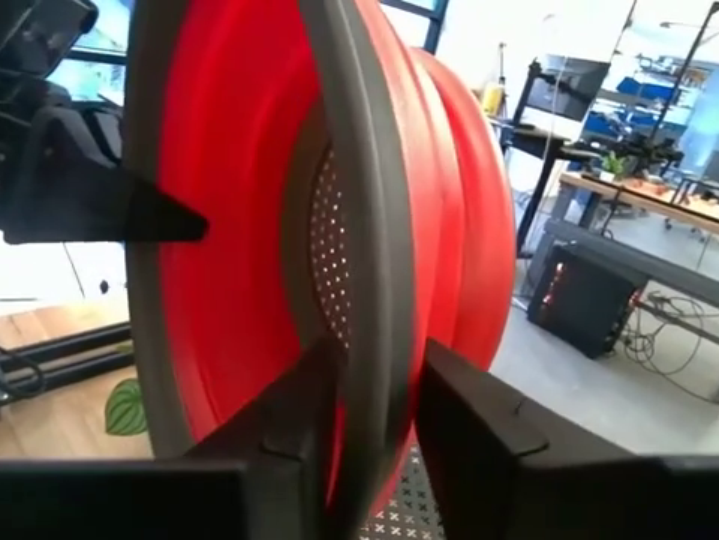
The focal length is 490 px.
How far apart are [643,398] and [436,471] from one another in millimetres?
2909

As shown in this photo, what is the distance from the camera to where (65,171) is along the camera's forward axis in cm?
19.5

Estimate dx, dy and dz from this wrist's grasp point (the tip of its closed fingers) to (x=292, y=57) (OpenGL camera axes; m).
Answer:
(-0.030, 0.100, -0.074)

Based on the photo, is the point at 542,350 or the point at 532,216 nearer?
the point at 542,350

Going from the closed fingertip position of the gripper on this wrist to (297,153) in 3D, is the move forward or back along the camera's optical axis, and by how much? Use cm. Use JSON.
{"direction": "forward", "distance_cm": 9.6}

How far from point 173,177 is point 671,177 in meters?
3.832

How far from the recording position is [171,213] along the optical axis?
0.211 m

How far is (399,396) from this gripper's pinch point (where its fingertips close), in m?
0.026

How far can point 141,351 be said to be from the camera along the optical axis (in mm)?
215

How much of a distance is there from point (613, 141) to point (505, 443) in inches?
149.19

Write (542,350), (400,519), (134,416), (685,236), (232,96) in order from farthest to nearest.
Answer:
1. (685,236)
2. (542,350)
3. (134,416)
4. (400,519)
5. (232,96)

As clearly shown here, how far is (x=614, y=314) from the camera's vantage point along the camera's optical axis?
2.716 meters

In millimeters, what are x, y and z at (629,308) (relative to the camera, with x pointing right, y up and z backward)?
(1482, -211, -2738)

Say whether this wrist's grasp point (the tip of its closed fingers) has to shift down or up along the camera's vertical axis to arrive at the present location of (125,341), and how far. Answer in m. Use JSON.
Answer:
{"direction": "down", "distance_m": 0.081}

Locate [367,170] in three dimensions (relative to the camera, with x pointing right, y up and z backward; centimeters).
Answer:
(0.1, 1.6, -7.8)

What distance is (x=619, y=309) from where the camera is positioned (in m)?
2.695

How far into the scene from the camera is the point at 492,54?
4726 millimetres

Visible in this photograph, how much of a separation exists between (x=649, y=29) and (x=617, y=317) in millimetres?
2618

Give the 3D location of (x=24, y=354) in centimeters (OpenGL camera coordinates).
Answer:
(-41.4, -10.5, -57.2)

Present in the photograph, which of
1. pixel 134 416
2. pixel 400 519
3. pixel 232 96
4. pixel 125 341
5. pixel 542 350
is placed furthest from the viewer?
pixel 542 350

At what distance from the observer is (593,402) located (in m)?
2.410

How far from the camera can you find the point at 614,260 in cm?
287.3

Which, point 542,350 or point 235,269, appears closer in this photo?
point 235,269

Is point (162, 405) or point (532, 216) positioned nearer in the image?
point (162, 405)

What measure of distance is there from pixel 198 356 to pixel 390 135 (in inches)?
6.49

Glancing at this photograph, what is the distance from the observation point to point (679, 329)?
3.186 meters

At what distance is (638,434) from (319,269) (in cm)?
252.3
